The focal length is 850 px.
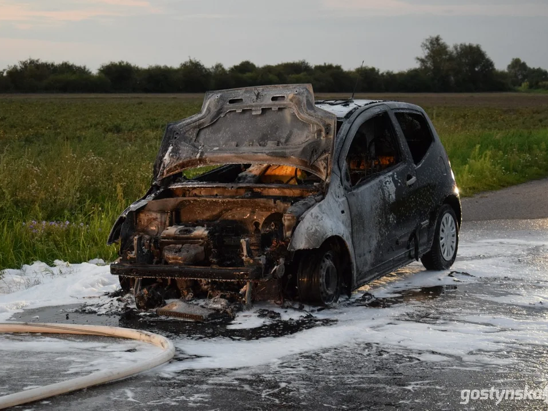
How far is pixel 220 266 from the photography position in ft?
23.2

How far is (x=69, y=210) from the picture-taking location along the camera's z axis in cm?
1203

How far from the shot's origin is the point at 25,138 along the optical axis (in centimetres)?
3207

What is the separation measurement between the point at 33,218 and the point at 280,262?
216 inches

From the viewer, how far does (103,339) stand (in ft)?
20.5

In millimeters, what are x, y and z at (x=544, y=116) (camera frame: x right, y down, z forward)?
(17868, -5907, 56178)

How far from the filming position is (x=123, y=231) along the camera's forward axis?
7651 millimetres

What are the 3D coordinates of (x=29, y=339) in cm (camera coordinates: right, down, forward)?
(-183, 100, 630)

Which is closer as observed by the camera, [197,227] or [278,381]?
[278,381]

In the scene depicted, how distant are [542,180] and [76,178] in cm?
1116

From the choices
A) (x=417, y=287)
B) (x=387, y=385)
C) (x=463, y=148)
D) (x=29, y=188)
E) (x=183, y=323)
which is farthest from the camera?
(x=463, y=148)

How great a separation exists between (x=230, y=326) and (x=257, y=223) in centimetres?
110

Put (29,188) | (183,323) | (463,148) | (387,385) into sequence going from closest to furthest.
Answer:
(387,385) → (183,323) → (29,188) → (463,148)

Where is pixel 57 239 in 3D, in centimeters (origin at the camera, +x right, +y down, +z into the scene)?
(-261, 41, 1019)

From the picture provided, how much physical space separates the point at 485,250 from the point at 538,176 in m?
10.1

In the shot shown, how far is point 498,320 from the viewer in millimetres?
6860

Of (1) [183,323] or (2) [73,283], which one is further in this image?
(2) [73,283]

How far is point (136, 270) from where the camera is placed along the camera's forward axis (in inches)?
283

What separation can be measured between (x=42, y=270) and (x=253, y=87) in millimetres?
3087

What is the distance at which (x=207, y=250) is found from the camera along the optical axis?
7.21 metres

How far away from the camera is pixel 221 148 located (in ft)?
25.7

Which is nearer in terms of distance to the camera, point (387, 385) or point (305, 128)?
point (387, 385)

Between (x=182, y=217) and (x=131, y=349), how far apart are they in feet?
6.63
